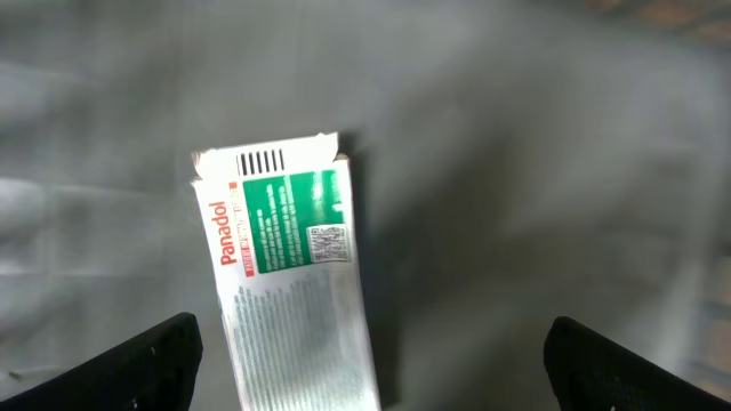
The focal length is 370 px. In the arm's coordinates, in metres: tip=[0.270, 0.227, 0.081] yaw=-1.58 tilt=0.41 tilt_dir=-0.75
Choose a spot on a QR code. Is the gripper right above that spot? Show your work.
QR code: pixel (326, 235)
Going straight down, the gripper lands at: (330, 276)
Error right in the image ≈ -0.002 m
Error up in the image ≈ 0.016 m
Image right, in the arm's axes = (cos(yaw), sin(yaw)) = (cos(-1.58), sin(-1.58)) = (-0.009, -1.000)
Image up, in the arm's axes = (-sin(yaw), cos(yaw)) = (1.000, -0.009)
Move = error right × image right + error up × image up = -0.002 × (-0.009, -1.000) + 0.016 × (1.000, -0.009) = (0.016, 0.002) m
New position = tip + move = (0.270, 0.227) + (0.016, 0.002) = (0.286, 0.229) m
Length of the move = √(0.016² + 0.002²) = 0.016 m
Lined up (within 0.02 m)? 0.016 < 0.02, so yes
